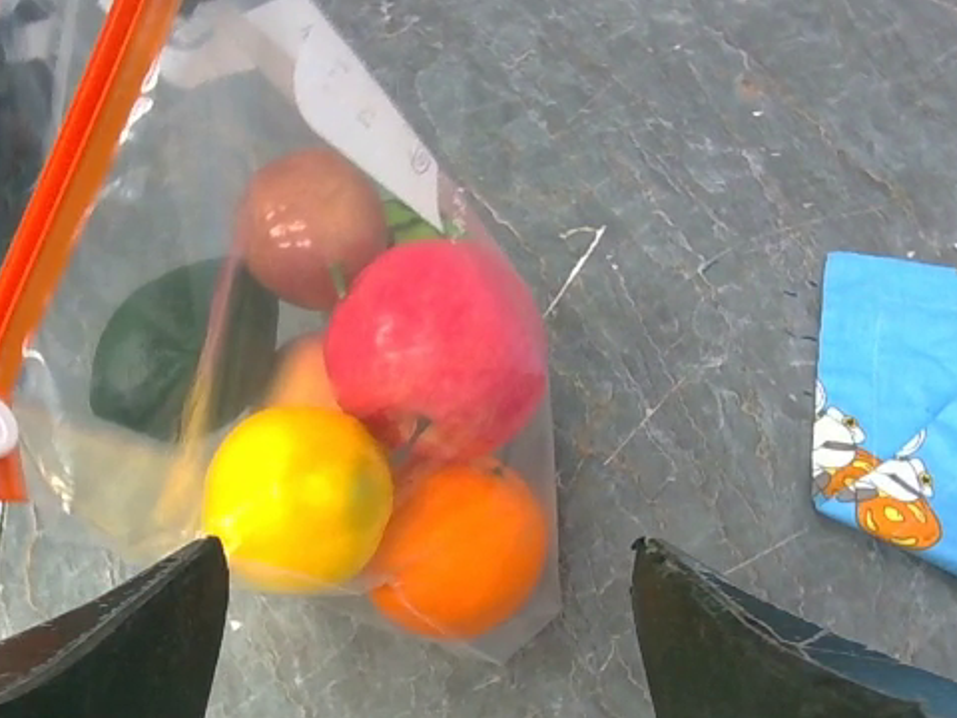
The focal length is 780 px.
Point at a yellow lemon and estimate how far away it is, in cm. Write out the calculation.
Pixel: (298, 507)
Edge pixels: (298, 407), (298, 591)
Size in the image = 591 - 407 = 184 px
Real size ≈ 5.8 cm
Depth = focal length × real size / size in the image = 780 × 5.8 / 184 = 24.6 cm
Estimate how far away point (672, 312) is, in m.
0.400
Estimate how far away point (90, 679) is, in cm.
9.1
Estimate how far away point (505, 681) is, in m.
0.334
